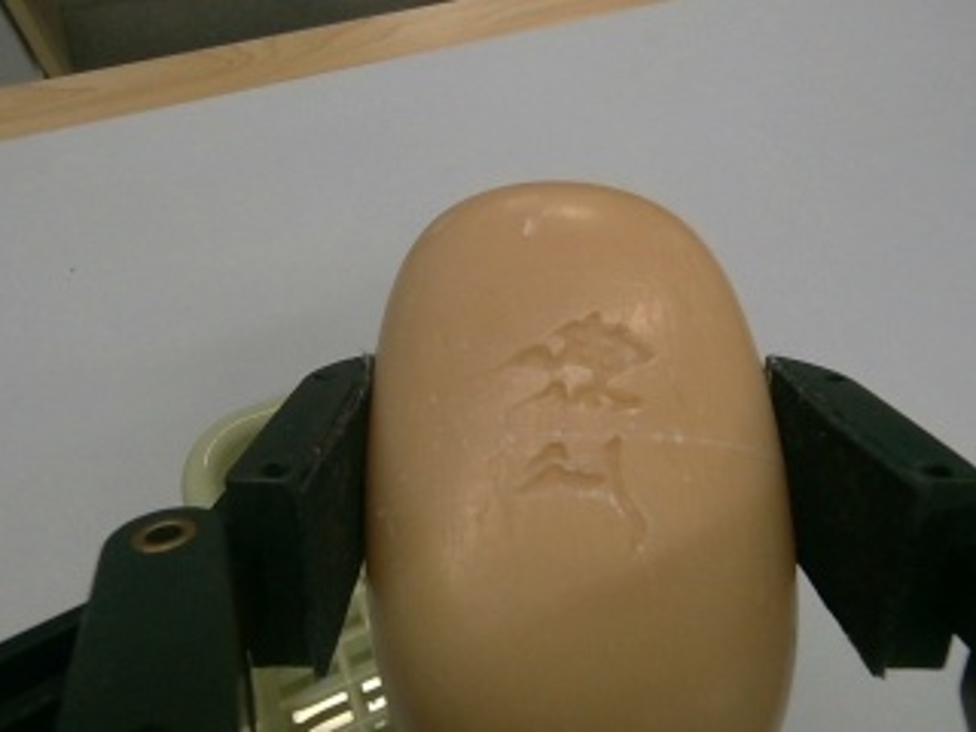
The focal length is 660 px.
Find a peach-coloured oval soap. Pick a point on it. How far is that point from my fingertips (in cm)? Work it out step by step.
Where the fingertips would meet: at (556, 410), depth ≈ 11.4 cm
Peach-coloured oval soap: at (577, 526), depth ≈ 7.4 cm
Ahead = object depth − fingertip depth = 7.4 − 11.4 = -4.0 cm
Right of the fingertips ≈ -0.1 cm
Down from the fingertips ≈ 1.0 cm
Straight-line distance = √(ahead² + right² + down²) = √((-4.0)² + (-0.1)² + 1.0²) = 4.1 cm
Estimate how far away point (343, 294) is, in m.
0.248
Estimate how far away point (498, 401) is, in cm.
8.0
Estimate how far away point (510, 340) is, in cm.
8.3
